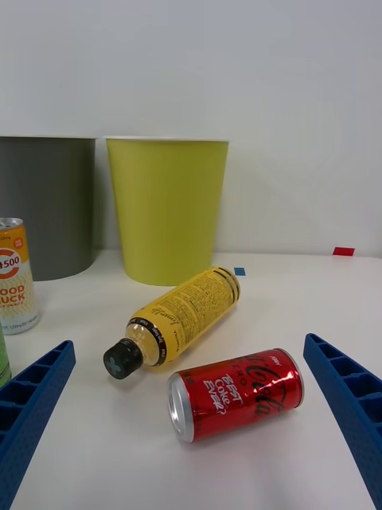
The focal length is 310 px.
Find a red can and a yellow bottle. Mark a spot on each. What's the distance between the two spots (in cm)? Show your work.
Red can: pixel (236, 394), depth ≈ 24.0 cm
Yellow bottle: pixel (181, 316), depth ≈ 32.3 cm
Gap across the image ≈ 6.3 cm
Depth gap = 32.3 - 24.0 = 8.3 cm
Total distance = sqrt(gap across the image^2 + depth gap^2) = sqrt(6.3^2 + 8.3^2) = 10.4 cm
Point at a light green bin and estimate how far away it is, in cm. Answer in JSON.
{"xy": [167, 210], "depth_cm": 46.4}
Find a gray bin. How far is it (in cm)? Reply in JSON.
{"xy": [44, 207], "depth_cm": 47.7}
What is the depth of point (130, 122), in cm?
58.0
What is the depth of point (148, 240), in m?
0.487
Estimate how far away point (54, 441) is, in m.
0.245
